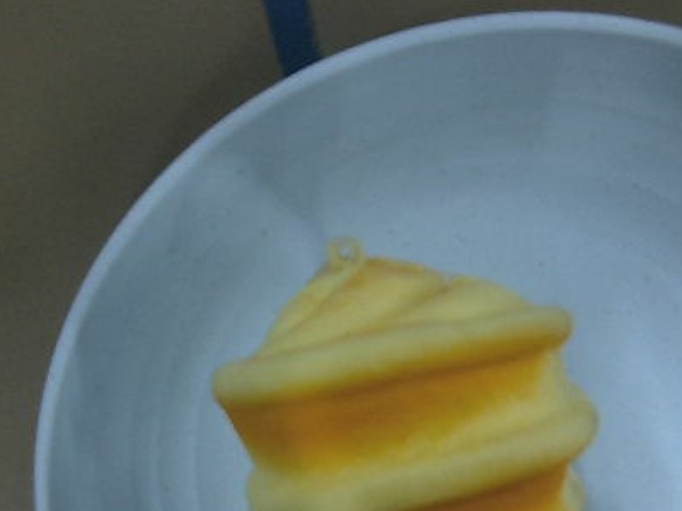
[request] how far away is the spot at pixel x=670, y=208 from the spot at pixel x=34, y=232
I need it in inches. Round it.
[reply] 6 inches
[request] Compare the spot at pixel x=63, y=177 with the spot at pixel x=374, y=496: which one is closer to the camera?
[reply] the spot at pixel x=374, y=496
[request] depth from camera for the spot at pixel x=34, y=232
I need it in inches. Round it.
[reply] 7 inches
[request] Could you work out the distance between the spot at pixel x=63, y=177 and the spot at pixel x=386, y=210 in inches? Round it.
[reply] 3 inches
